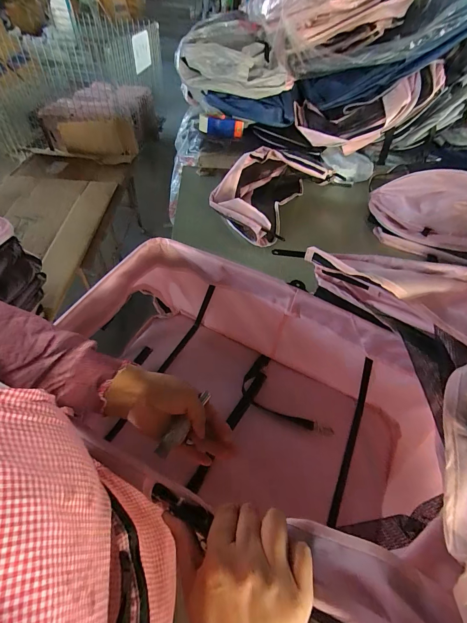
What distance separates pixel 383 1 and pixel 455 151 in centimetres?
62.3

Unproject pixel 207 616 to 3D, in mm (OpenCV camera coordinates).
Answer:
(-19, 227, 224)

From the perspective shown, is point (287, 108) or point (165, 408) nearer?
point (165, 408)

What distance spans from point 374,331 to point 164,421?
1.049 feet

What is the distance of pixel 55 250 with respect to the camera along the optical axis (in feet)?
4.142

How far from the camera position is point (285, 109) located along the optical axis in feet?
4.053

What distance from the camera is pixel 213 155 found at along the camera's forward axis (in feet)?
4.096

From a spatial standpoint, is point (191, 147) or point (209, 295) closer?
point (209, 295)

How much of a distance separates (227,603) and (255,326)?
42.6cm

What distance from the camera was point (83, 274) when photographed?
3.751ft

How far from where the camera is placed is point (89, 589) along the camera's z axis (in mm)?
191

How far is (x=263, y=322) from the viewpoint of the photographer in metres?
0.580

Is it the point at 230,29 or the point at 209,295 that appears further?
the point at 230,29

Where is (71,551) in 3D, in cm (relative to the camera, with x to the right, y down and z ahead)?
(-9.9, 14.7, 18.4)

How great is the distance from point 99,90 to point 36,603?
287.2cm

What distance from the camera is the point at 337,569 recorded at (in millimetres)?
254

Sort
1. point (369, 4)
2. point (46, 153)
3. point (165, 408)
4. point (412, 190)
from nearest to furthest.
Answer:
1. point (165, 408)
2. point (412, 190)
3. point (369, 4)
4. point (46, 153)

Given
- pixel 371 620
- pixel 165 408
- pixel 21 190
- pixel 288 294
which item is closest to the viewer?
pixel 371 620

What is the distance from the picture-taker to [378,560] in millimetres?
247

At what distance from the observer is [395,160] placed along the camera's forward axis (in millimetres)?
1253

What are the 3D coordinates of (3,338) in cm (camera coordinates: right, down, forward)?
(-24.2, 2.8, 31.7)

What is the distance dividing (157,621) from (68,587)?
0.676 ft

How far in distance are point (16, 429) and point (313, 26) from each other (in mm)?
1586
